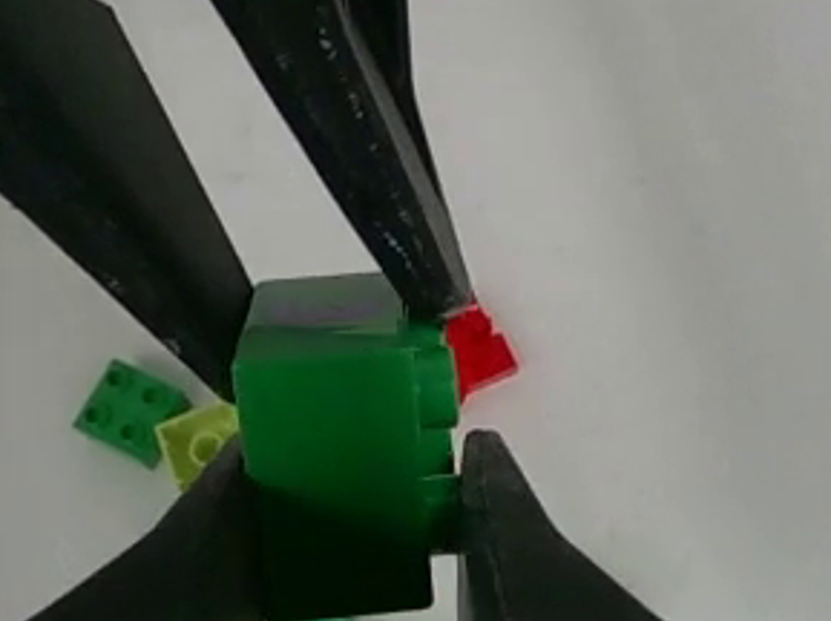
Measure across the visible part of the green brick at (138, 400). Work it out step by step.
Physical span ≈ 3.0 cm
Opposite edges: (113, 446), (153, 376)
Span in pixels = √((153 - 113)² + (446 - 376)²) = 81 px
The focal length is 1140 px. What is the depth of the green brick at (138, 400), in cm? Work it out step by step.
Depth = focal length × physical span / span in pixels = 1140 × 3.0 / 81 = 42.2 cm
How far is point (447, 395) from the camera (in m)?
0.127
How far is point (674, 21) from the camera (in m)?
0.504
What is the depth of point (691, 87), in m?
0.492
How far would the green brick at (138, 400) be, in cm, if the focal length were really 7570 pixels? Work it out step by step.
Depth = focal length × physical span / span in pixels = 7570 × 3.0 / 81 = 280.4 cm
